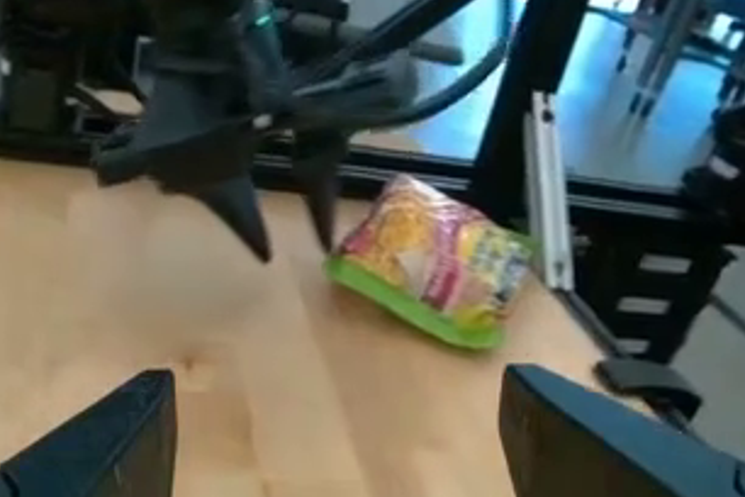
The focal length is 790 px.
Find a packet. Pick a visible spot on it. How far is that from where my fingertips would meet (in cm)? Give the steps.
Where the fingertips would meet: pixel (332, 391), depth: about 11.0 cm
Packet: pixel (432, 259), depth: about 46.3 cm
Ahead = object depth - fingertip depth = 46.3 - 11.0 = 35.3 cm
Right of the fingertips: about 9.1 cm
Down from the fingertips: about -1.6 cm
Straight-line distance = sqrt(ahead^2 + right^2 + down^2) = sqrt(35.3^2 + 9.1^2 + (-1.6)^2) = 36.5 cm
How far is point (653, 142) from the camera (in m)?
3.56
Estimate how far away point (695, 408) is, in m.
0.45
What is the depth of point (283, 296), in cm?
46.7
